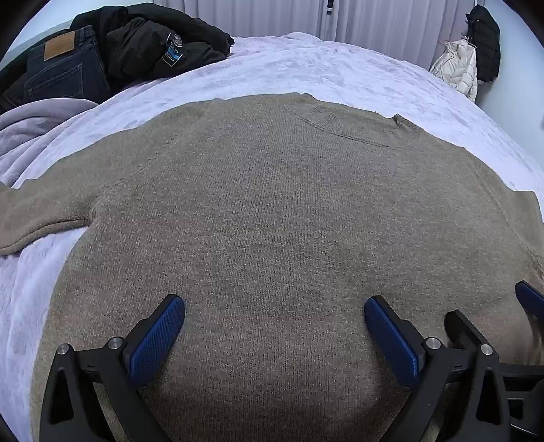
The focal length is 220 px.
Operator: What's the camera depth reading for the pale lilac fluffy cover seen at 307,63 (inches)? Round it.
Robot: By my estimate, the pale lilac fluffy cover seen at 307,63 is 16 in from the camera.
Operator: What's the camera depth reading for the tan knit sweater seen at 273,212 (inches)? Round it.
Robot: By my estimate, the tan knit sweater seen at 273,212 is 5 in from the camera.
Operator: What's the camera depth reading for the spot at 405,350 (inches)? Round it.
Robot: By my estimate, the spot at 405,350 is 2 in from the camera.
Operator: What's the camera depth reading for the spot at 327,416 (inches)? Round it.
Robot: By my estimate, the spot at 327,416 is 2 in from the camera.
